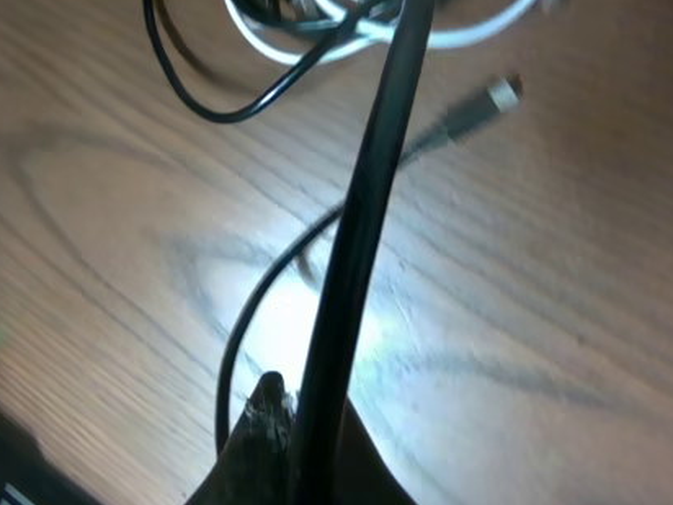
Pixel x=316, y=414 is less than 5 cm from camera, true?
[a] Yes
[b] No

[b]

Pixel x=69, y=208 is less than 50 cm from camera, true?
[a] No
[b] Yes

[b]

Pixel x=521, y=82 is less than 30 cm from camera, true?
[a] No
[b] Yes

[b]

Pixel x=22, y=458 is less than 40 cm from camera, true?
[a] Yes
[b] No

[a]

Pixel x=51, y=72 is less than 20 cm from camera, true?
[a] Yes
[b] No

[b]

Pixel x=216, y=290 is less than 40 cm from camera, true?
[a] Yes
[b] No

[a]

